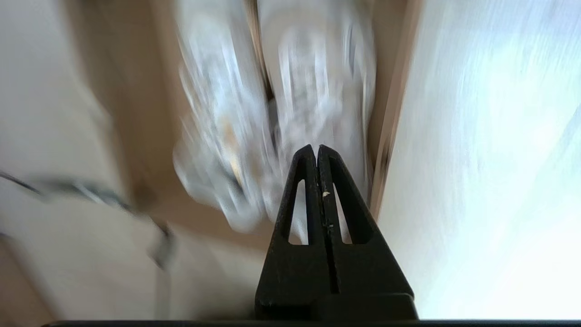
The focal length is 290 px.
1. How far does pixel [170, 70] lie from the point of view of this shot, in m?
Approx. 0.394 m
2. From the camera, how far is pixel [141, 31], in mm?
Approx. 357 mm
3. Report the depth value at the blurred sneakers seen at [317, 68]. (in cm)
Approx. 30.2 cm
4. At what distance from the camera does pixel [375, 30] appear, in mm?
Approx. 306 mm
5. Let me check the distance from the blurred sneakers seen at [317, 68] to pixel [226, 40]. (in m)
Approx. 0.107 m
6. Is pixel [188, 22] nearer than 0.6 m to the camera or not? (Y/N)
Y
